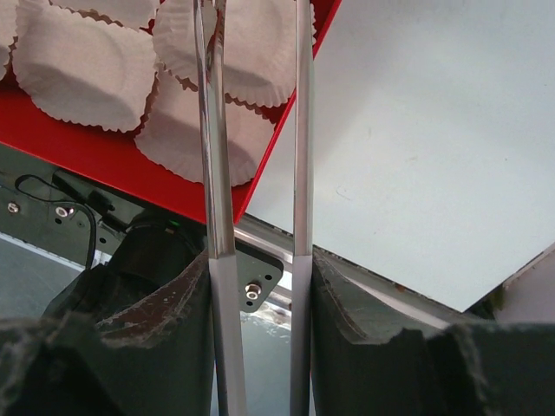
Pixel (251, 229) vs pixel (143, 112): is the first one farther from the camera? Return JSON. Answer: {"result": true}
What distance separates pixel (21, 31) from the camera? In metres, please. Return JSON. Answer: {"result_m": 0.213}
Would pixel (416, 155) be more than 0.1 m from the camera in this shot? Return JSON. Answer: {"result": true}
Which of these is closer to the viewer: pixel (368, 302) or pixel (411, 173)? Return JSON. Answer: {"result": "pixel (368, 302)"}
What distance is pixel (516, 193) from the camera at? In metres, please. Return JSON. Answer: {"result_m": 0.260}
